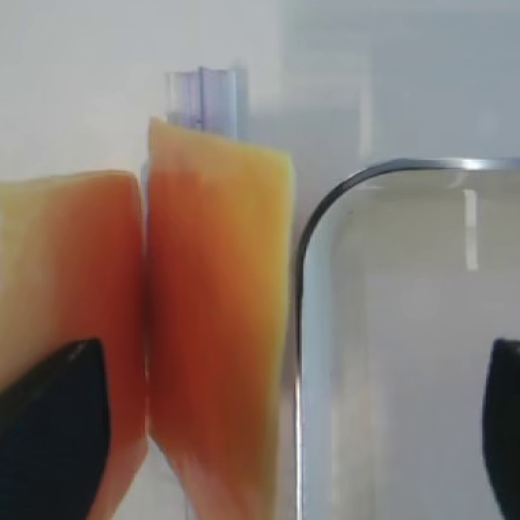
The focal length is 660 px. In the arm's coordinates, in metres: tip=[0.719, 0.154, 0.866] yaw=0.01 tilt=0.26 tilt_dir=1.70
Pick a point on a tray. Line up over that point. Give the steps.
Tray: pixel (322, 207)
Spot straight below the gripper: (295, 366)
Offset right in the picture: about 0.006 m
Offset up in the picture: about 0.021 m
Picture right, in the arm's axes = (cos(yaw), sin(yaw)) = (cos(0.01), sin(0.01)) = (1.000, 0.010)
Picture up, in the arm's axes = (-sin(yaw), cos(yaw)) = (-0.010, 1.000)
Move = offset right * picture right + offset up * picture up = 0.006 * (1.000, 0.010) + 0.021 * (-0.010, 1.000) = (0.006, 0.021) m
Target = tip + move = (0.719, 0.154) + (0.006, 0.021) = (0.725, 0.175) m
Length of the move = sqrt(0.006^2 + 0.021^2) = 0.022 m
Lined up already (within 0.02 m)? 0.022 >= 0.02, so no
